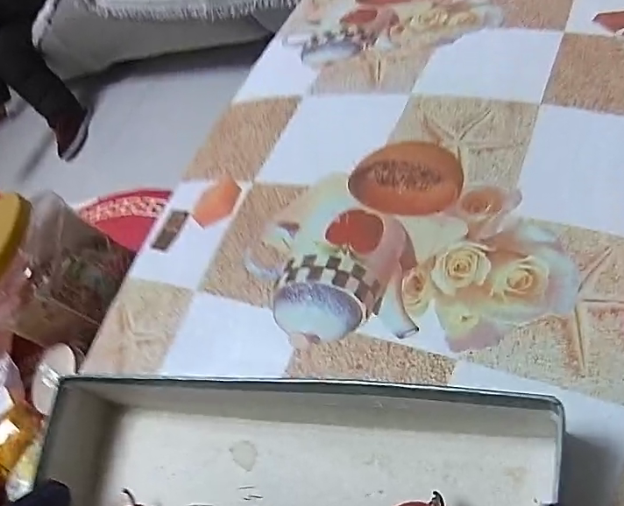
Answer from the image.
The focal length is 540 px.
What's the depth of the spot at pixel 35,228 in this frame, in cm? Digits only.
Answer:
46.9
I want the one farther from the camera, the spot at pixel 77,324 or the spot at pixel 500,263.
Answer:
spot at pixel 77,324
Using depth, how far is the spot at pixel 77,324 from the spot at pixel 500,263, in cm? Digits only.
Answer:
44.6
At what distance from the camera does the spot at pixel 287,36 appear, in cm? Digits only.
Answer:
35.4
